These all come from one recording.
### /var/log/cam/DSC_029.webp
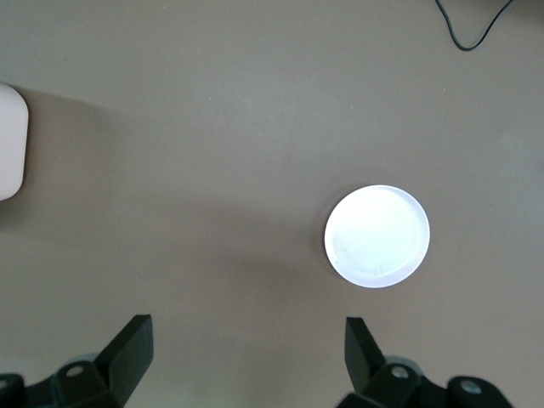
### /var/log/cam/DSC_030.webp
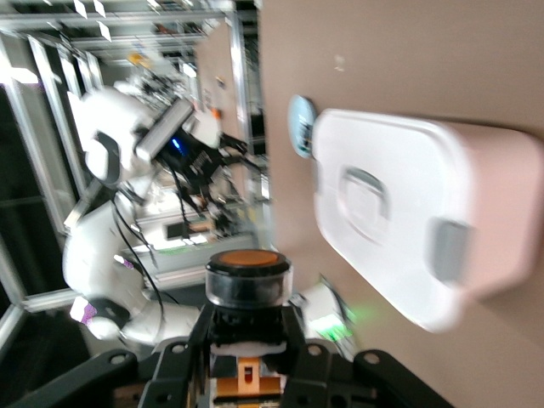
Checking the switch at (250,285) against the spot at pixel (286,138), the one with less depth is the switch at (250,285).
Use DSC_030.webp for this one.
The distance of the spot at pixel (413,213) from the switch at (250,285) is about 29.3cm.
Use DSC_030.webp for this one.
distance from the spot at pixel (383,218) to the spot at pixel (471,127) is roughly 15.8cm
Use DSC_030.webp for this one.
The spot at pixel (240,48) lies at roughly 191.3cm from the camera.
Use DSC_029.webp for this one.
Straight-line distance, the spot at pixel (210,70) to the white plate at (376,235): 40.9cm.
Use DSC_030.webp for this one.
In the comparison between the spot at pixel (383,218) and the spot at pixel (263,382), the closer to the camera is the spot at pixel (263,382).
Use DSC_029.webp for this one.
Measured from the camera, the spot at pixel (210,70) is 55.4cm away.
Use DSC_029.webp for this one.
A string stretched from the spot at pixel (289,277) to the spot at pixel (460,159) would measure 37.0cm.
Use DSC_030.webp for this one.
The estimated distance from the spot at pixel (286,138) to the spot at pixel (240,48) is 99.0cm.
